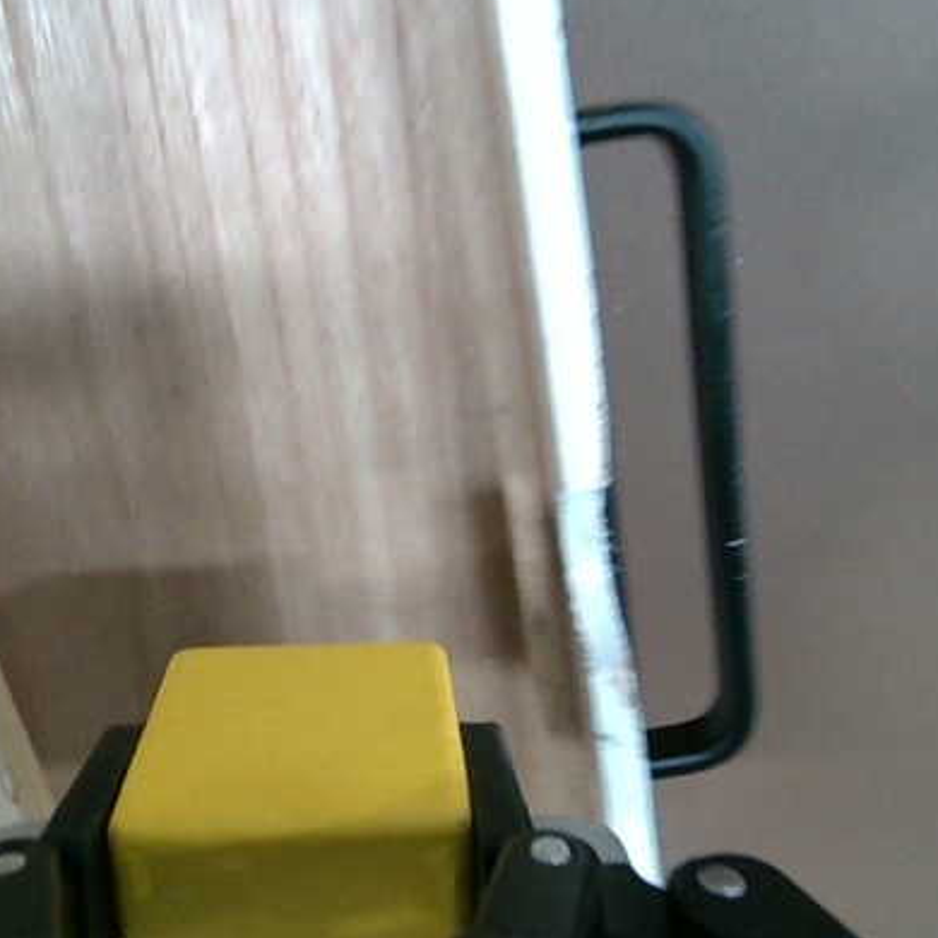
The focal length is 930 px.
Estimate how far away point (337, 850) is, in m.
0.128
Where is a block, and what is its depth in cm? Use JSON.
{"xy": [292, 818], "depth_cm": 13.0}
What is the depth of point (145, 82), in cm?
20.5
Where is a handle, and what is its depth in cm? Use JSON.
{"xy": [691, 746], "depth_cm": 24.6}
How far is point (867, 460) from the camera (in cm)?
36.5
